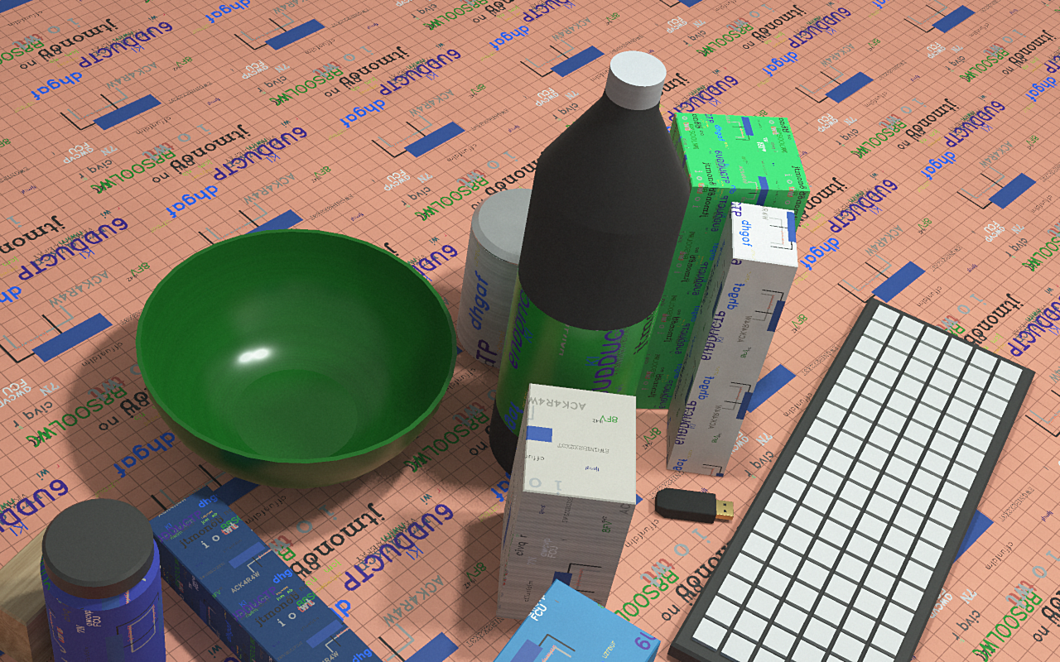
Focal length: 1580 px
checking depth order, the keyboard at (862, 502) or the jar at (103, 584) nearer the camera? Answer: The jar.
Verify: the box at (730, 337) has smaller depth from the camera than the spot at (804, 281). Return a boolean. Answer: True
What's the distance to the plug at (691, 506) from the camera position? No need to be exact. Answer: That's 102 centimeters.
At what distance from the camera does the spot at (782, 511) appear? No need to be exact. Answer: The spot at (782, 511) sits about 102 centimeters away.
